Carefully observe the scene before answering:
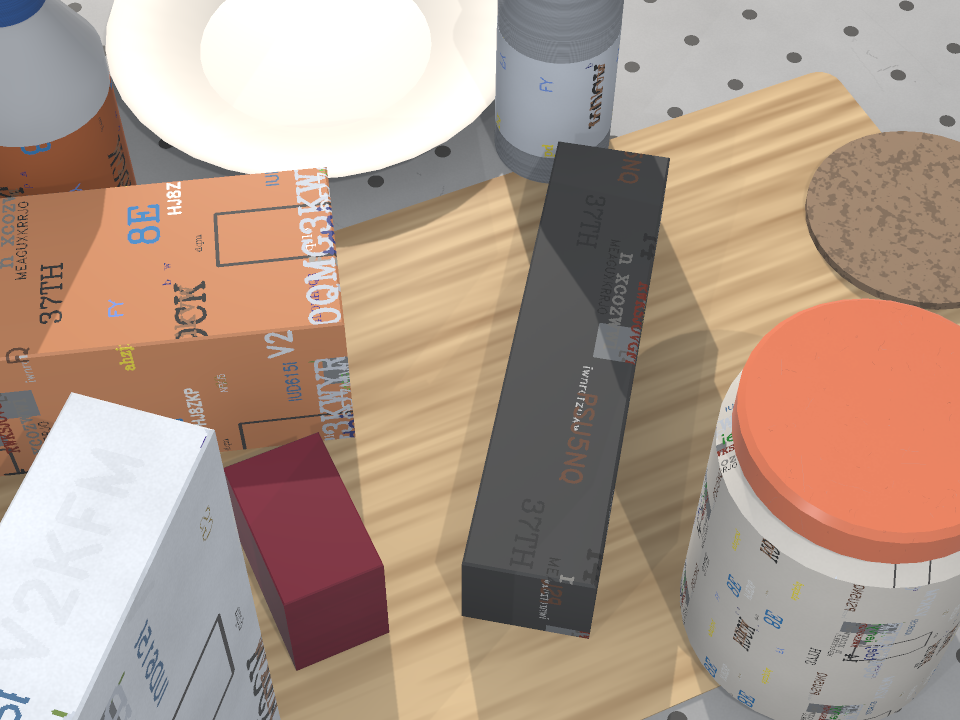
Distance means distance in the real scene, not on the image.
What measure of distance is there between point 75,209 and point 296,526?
0.453ft

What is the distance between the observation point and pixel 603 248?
58.2 centimetres

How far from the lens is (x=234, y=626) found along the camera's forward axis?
42.6cm

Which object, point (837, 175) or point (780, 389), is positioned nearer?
point (780, 389)

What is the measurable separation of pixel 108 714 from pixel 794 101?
43.3 cm

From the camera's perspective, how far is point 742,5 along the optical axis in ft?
2.337

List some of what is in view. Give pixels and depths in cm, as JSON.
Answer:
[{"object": "block", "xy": [308, 550], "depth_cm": 49.9}]

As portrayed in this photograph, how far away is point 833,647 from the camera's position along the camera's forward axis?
46.4cm

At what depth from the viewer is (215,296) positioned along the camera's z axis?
1.735 ft

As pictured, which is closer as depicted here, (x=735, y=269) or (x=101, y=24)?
(x=735, y=269)

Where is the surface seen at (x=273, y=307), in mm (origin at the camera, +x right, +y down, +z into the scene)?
(-67, -17, 526)

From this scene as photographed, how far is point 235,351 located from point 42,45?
120 millimetres

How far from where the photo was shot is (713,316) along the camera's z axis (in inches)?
24.07

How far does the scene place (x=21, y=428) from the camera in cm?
54.5

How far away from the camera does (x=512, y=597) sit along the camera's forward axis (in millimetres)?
519

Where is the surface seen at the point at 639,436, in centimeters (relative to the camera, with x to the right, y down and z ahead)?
(5.7, 2.7, 58.0)

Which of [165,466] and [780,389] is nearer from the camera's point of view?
[165,466]

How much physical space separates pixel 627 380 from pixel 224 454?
0.475 ft
